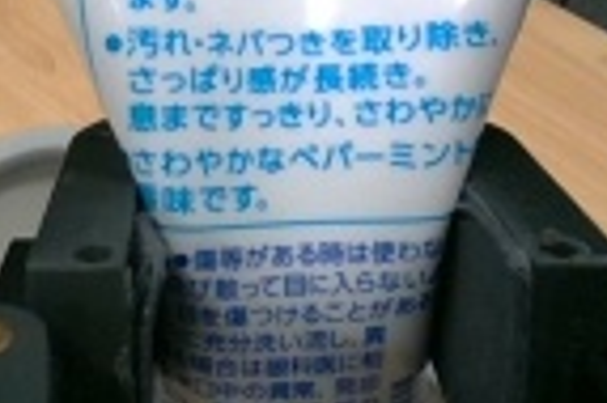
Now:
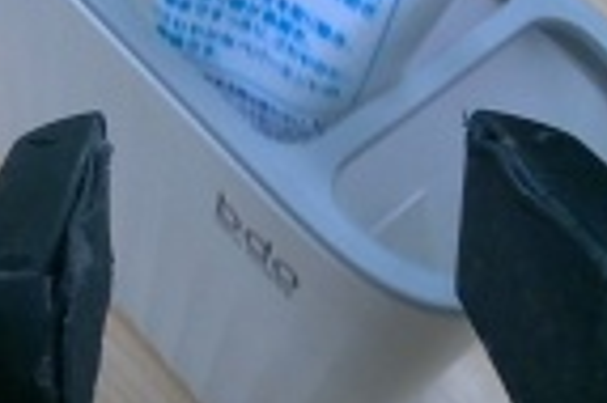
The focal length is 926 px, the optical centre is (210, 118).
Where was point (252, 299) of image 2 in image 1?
out of view
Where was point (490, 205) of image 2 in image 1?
on the gripper
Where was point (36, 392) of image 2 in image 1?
on the gripper
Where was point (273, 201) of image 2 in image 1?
out of view
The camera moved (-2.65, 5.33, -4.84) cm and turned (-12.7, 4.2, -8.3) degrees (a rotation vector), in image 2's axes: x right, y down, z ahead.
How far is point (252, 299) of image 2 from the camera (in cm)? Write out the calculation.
Same point in image 1: out of view, so can't triangulate
Depth by eye: about 17.0 cm
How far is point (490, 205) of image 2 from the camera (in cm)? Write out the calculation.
Same point in image 1: it moves with the camera, so can't triangulate
Depth by eye: about 9.1 cm
